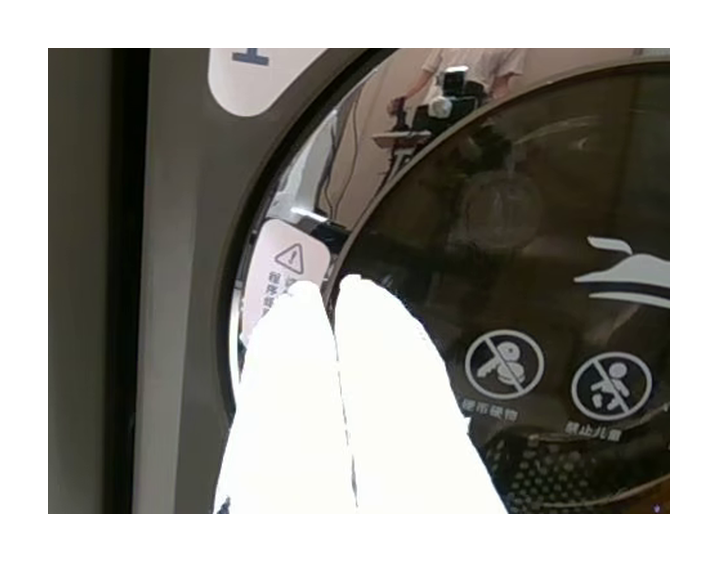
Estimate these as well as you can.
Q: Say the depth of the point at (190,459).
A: About 0.642 metres from the camera.
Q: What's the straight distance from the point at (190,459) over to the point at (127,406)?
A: Around 0.101 metres, point to point.
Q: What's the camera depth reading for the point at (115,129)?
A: Around 0.579 metres.
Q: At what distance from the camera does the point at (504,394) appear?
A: 0.604 metres from the camera.
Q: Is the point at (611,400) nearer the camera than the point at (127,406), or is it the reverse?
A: Going with the point at (611,400).
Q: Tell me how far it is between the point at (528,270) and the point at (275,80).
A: Approximately 0.203 metres.
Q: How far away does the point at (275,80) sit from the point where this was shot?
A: I'd say 0.507 metres.
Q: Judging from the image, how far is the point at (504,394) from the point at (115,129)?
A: About 0.329 metres apart.
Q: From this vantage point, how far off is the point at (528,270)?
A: The depth is 0.566 metres.
